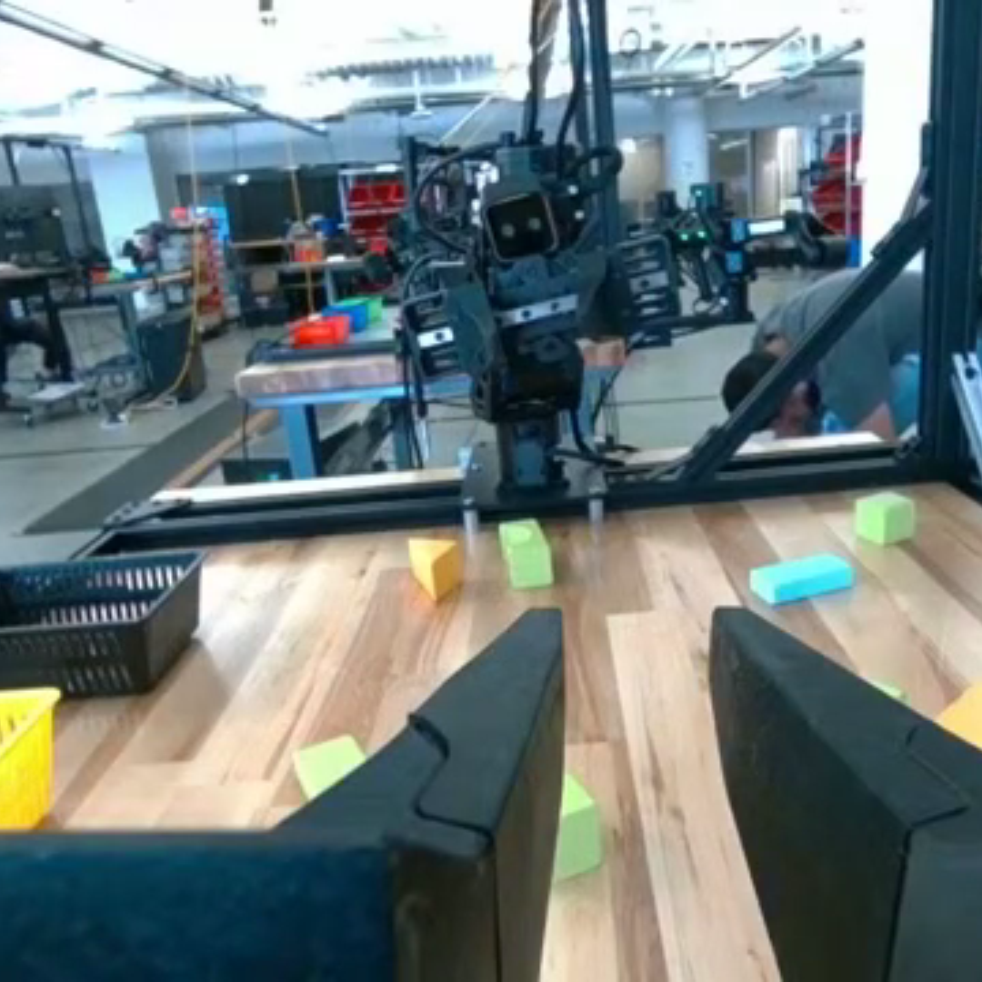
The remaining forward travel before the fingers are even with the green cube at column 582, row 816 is 18.8 cm.
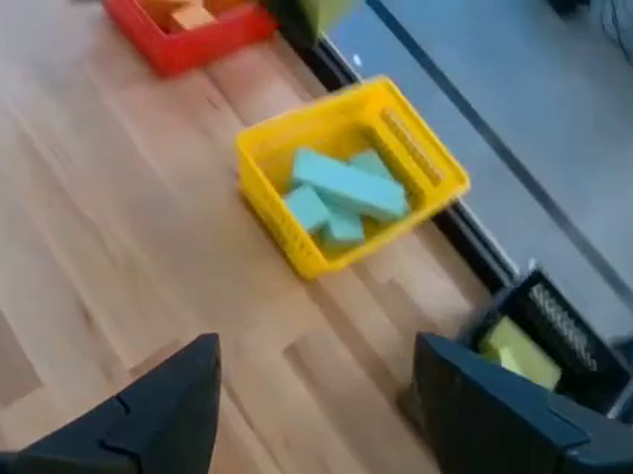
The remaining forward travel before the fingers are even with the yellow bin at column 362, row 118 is 33.5 cm.
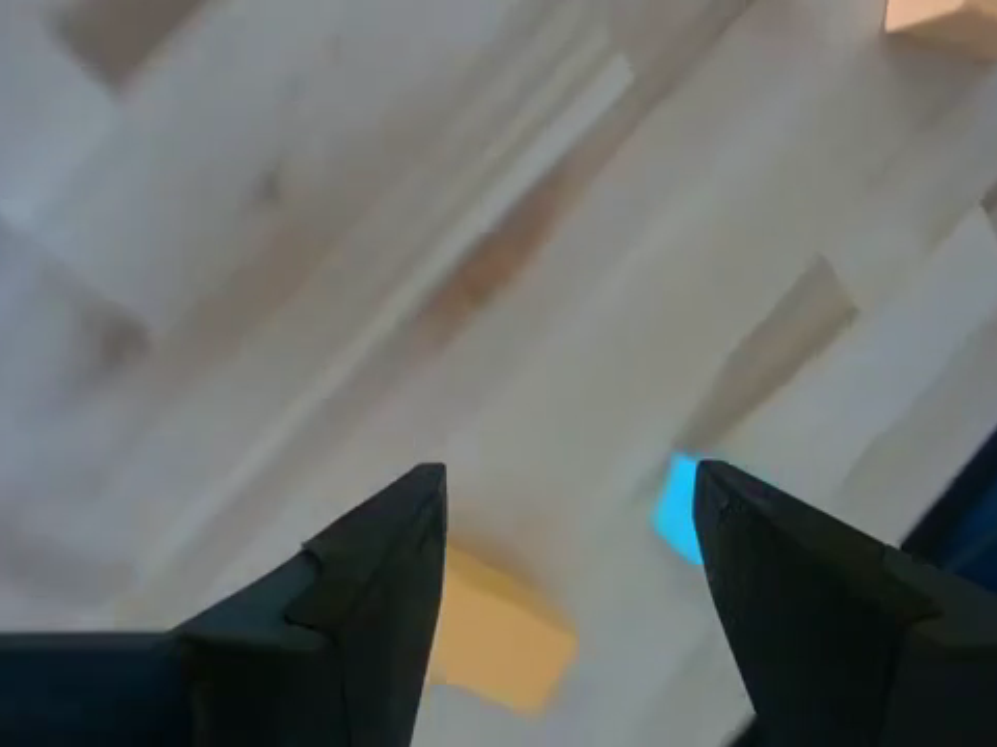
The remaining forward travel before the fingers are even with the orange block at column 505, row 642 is 6.4 cm.
